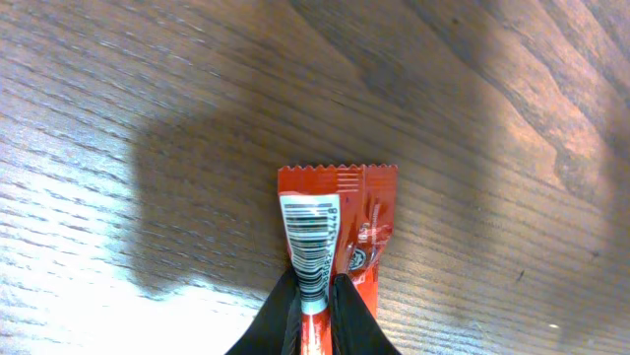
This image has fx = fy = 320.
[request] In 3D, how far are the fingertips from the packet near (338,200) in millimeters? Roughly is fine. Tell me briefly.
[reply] The packet near (338,200) is 31 mm away.
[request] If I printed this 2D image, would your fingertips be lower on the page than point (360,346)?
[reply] No.
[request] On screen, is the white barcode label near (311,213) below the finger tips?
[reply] No.
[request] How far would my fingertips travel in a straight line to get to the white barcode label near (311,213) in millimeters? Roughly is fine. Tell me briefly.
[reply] I estimate 29 mm.
